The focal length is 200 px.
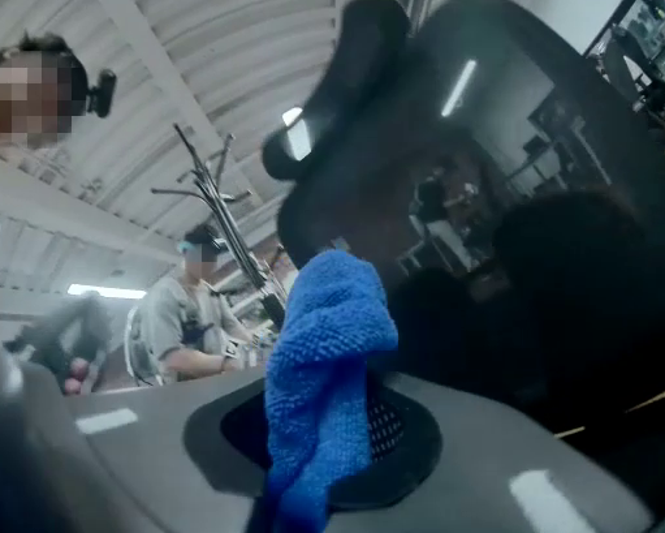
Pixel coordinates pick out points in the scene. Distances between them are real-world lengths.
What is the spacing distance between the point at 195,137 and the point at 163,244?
1.640 m

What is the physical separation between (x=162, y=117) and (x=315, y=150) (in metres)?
2.013

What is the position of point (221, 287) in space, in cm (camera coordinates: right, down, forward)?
(-161.6, 31.0, 262.8)

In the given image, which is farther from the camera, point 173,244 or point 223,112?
point 173,244

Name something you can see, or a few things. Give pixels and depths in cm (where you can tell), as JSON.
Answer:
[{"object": "backrest", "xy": [525, 220]}, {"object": "cloth", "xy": [327, 390], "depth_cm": 7.0}]

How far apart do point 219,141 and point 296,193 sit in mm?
1938

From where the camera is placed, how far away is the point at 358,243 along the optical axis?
0.244m

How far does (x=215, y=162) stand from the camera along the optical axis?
6.331 feet

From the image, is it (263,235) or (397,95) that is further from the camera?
(263,235)

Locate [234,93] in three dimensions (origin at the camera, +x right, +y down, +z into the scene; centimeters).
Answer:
(-89.5, -164.9, 137.1)

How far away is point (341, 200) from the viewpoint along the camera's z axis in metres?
0.263

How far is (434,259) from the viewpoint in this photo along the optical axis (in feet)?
0.597

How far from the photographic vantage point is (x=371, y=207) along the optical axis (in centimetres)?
23.0

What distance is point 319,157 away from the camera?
0.288 metres

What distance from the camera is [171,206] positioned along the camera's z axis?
1.996 m

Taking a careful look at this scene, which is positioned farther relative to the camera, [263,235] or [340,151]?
[263,235]

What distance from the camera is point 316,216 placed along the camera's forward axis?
0.977 ft

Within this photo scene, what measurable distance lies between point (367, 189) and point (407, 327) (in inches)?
6.56
